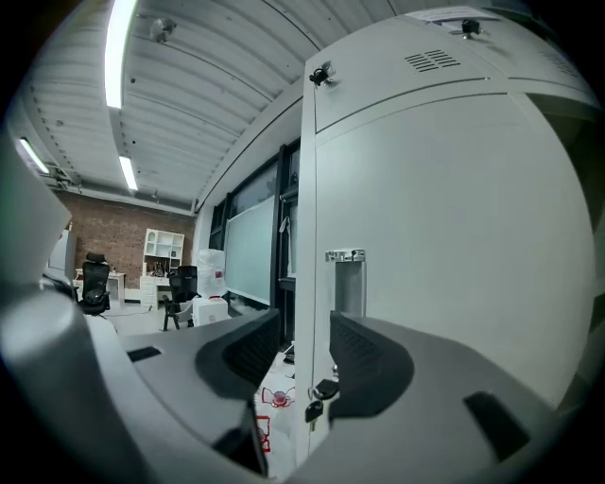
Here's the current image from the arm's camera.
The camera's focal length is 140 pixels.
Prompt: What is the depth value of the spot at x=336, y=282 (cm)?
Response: 13.8 centimeters

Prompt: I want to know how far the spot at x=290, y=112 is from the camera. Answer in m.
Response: 1.135 meters

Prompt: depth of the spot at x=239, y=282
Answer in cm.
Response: 198.4 centimeters

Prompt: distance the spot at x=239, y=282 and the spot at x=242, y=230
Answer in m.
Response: 0.793 meters

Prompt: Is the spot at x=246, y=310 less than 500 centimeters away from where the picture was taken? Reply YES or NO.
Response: YES

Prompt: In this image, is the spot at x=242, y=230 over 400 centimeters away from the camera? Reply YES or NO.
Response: NO

